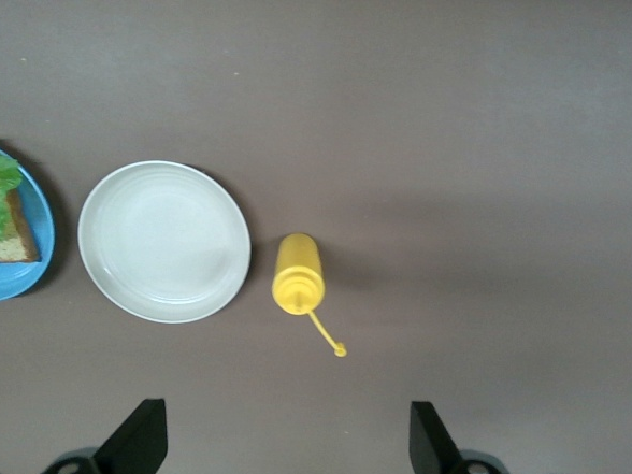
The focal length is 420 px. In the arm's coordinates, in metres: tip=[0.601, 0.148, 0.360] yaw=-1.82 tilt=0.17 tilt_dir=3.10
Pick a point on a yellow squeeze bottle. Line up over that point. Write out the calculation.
Yellow squeeze bottle: pixel (299, 282)
Where the gripper would land: (296, 225)
Gap right in the picture ~ 0.003 m
Gap up in the picture ~ -0.023 m
Picture right, in the arm's axes = (cos(yaw), sin(yaw)) = (cos(-1.82), sin(-1.82)) = (-0.247, -0.969)
Picture up, in the arm's axes = (-sin(yaw), cos(yaw)) = (0.969, -0.247)
Move = gap right * picture right + gap up * picture up = 0.003 * (-0.247, -0.969) + (-0.023) * (0.969, -0.247) = (-0.023, 0.003) m
Goal = tip + move = (0.601, 0.148) + (-0.023, 0.003) = (0.578, 0.151) m
Distance to move = sqrt((-0.023)**2 + 0.003**2) = 0.023 m
Lined up to begin with (within 0.02 m)? 0.023 >= 0.02, so no
